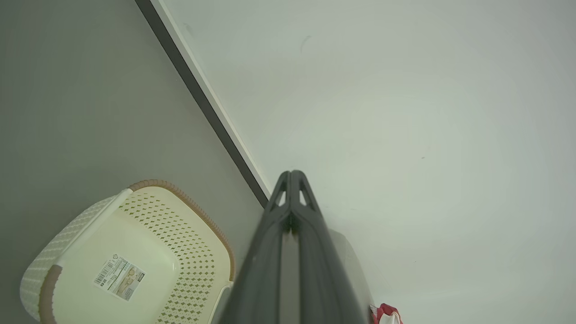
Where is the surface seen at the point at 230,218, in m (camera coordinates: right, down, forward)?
(-0.177, 0.192, 0.672)

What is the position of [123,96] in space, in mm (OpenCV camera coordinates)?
(-329, -118, 428)

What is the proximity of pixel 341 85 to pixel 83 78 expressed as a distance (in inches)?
20.38

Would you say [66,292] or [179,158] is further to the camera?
[179,158]

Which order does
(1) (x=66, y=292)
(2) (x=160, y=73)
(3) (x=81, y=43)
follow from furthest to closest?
(2) (x=160, y=73) → (3) (x=81, y=43) → (1) (x=66, y=292)

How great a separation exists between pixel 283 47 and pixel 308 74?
0.08 meters

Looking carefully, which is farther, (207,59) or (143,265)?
(207,59)

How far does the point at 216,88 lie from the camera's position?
1.946 feet

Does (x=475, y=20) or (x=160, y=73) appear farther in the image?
(x=160, y=73)

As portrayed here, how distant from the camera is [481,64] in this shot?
0.45 metres

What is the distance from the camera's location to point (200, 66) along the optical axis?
0.55 m

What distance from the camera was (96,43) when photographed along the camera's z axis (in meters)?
0.39

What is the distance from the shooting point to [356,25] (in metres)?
0.44

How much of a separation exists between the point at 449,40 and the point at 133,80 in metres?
0.66

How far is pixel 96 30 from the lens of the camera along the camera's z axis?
0.39m

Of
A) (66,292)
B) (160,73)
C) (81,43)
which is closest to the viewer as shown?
(66,292)

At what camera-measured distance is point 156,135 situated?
0.48m

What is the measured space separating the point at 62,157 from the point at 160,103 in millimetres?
228

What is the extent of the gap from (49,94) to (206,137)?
343mm

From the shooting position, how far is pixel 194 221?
0.44 metres

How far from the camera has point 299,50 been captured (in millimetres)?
493

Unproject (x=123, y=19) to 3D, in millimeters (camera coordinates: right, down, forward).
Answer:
(-347, -288, 441)

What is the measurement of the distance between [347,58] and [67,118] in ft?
1.76
